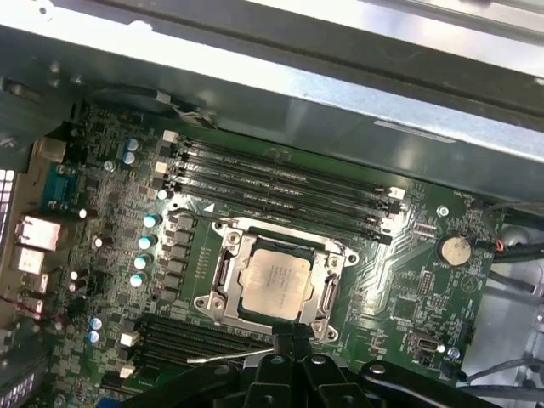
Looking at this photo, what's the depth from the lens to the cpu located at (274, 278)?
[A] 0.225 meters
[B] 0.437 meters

A

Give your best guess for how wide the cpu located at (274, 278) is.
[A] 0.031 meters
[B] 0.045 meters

B

